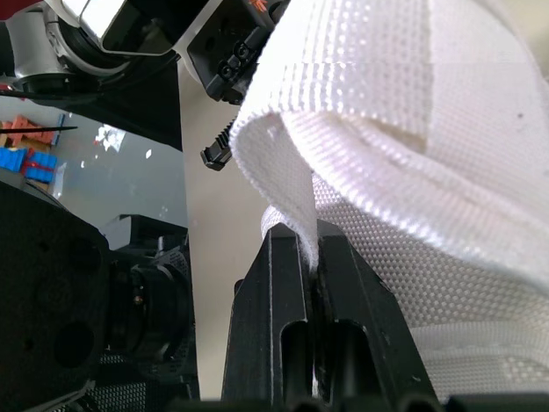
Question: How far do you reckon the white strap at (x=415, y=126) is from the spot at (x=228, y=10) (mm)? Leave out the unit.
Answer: 108

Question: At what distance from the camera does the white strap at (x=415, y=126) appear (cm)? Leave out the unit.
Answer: 5.9

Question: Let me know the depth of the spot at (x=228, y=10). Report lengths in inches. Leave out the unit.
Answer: 5.3

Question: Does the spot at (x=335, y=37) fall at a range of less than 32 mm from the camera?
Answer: no

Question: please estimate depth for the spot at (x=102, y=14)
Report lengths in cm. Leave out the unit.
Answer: 13.2

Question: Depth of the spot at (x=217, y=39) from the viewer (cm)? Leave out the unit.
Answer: 14.0

